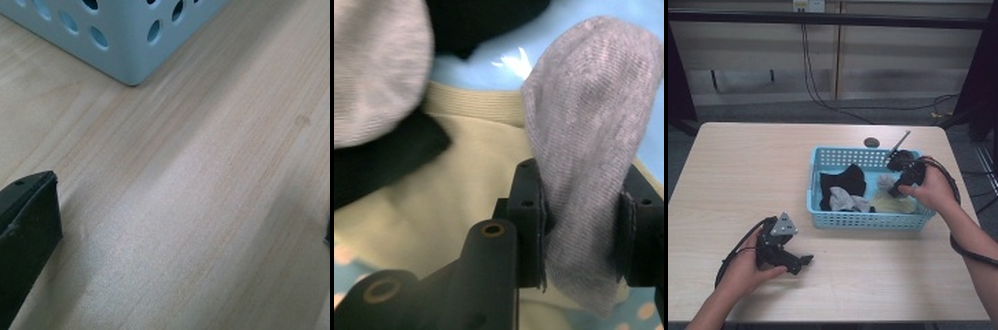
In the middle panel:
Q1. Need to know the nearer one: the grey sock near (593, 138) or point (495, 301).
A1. point (495, 301)

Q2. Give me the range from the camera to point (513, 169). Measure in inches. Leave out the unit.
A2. 5.7

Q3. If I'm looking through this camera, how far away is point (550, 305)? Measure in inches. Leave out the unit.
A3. 5.5

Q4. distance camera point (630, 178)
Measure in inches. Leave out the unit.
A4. 3.5

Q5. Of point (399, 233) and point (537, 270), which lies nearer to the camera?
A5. point (537, 270)

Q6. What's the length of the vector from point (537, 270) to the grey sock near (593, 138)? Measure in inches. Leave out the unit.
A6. 1.5

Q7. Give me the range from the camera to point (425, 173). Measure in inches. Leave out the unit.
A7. 5.8

